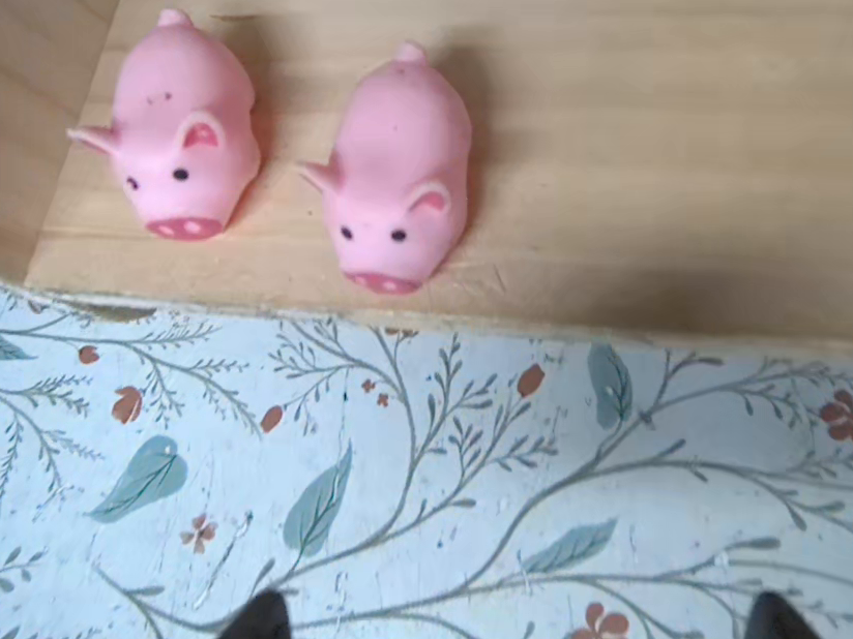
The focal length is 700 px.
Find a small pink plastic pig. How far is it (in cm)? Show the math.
Location: (177, 142)
Opposite edges: (130, 200), (238, 60)
Size in pixels = √((238 - 130)² + (200 - 60)²) = 177 px
Physical size ≈ 3.9 cm
Depth = focal length × physical size / size in pixels = 700 × 3.9 / 177 = 15.4 cm
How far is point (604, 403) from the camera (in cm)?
21.2
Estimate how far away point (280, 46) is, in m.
0.19
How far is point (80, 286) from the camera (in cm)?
17.6
